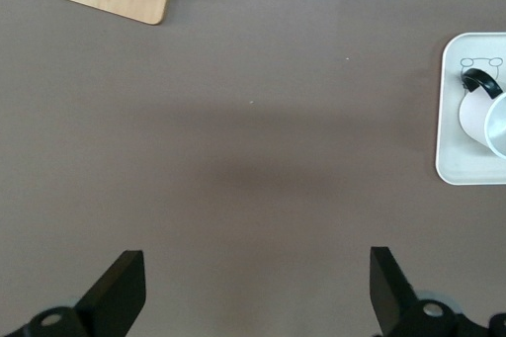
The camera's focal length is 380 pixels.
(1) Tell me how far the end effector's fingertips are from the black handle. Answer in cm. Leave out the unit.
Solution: 41.3
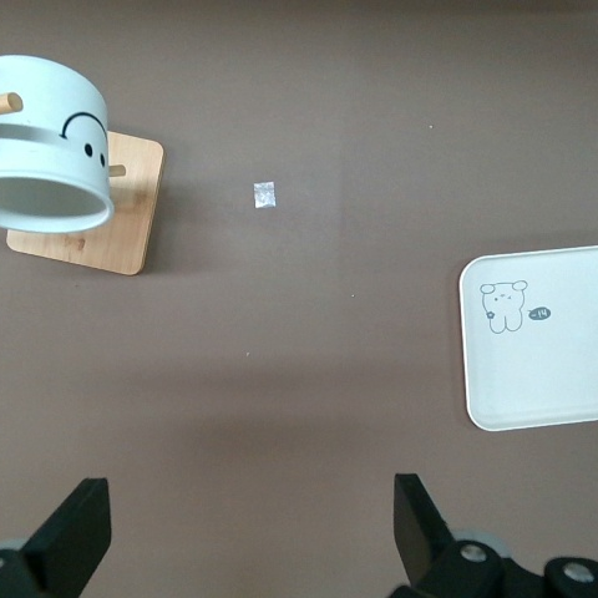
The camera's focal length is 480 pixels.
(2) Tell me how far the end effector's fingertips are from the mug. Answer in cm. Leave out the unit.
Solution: 22.6
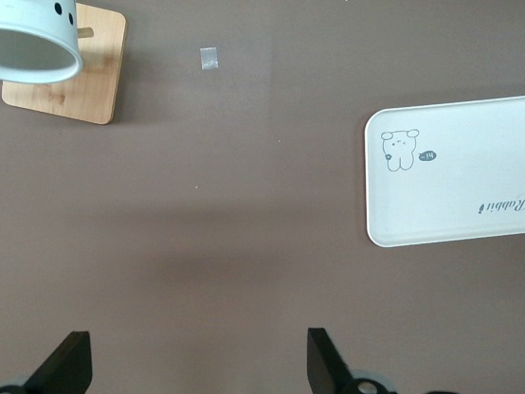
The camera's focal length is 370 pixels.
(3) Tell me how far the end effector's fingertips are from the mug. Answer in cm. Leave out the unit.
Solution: 24.7
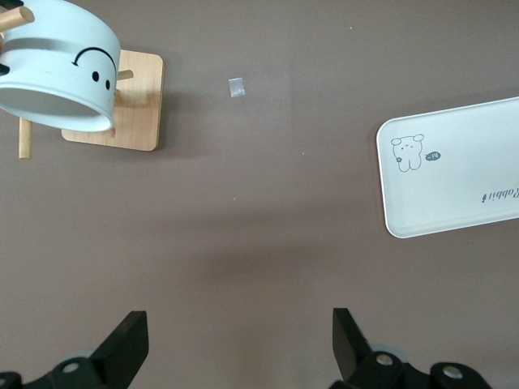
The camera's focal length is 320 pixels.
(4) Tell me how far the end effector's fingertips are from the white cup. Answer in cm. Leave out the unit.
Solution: 24.2
